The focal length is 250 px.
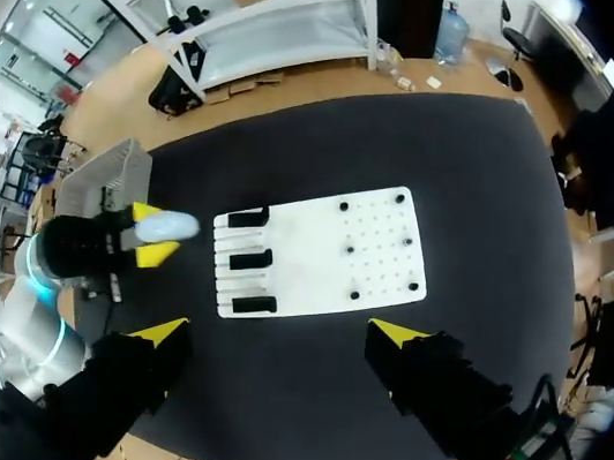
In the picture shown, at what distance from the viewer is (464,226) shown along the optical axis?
1.010ft

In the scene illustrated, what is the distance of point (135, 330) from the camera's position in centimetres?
35.1

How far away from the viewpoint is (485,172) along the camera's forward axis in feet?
1.042

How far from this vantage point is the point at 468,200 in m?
0.315

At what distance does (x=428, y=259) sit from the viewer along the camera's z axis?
308 mm

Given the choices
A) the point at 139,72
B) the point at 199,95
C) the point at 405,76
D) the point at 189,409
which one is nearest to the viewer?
the point at 189,409

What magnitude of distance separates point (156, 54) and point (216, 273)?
2.927 meters

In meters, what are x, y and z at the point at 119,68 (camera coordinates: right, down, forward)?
(-2.405, -2.217, 1.963)

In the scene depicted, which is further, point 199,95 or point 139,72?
point 139,72

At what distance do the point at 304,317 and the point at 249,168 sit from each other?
24.4 cm

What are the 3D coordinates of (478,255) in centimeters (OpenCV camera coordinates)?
(25.5, 3.4, 29.6)

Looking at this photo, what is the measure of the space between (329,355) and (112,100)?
3.069 metres

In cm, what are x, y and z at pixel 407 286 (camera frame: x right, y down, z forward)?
(13.6, 7.4, 30.2)

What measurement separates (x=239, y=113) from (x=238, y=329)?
133.7 centimetres

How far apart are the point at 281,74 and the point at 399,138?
127.3cm

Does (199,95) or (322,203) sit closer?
(322,203)

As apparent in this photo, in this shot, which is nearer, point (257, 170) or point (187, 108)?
point (257, 170)

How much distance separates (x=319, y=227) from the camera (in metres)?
0.336

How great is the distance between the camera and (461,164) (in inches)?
12.89

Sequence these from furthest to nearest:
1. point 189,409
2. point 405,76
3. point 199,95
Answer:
point 199,95
point 405,76
point 189,409

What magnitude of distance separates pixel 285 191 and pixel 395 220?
6.46 inches

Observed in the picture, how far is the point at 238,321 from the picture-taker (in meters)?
0.330

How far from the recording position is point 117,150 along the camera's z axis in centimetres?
37.5
